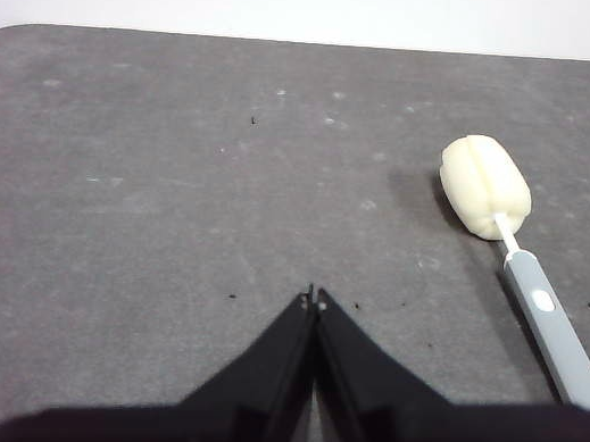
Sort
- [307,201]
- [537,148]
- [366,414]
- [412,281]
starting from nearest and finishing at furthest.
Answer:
1. [366,414]
2. [412,281]
3. [307,201]
4. [537,148]

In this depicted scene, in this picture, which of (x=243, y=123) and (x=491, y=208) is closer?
(x=491, y=208)

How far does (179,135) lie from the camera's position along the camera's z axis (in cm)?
46.2

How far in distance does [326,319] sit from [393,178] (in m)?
0.33

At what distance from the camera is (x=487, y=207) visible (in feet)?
1.13

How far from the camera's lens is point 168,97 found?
1.744 feet

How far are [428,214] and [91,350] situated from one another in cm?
24.6

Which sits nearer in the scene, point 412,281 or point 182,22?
point 412,281

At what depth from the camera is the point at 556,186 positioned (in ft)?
1.43

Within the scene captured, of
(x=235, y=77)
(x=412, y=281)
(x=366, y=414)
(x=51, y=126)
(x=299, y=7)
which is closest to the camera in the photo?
(x=366, y=414)

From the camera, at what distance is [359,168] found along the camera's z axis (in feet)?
1.44

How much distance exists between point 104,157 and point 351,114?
0.811ft

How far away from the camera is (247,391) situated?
83 mm

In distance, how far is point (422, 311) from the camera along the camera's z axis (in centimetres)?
30.0

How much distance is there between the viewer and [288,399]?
9.0 centimetres

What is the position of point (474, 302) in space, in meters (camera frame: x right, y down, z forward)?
(0.108, 0.049, 0.310)

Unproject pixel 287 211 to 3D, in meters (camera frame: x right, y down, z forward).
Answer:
(-0.006, -0.007, 0.375)

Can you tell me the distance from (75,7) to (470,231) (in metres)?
0.60

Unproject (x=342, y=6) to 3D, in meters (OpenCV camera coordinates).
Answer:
(0.065, -0.293, 0.692)

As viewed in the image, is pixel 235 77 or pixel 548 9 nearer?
pixel 235 77

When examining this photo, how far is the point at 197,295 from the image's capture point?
298 mm

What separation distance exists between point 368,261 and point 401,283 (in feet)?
0.09

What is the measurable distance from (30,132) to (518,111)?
0.49 m
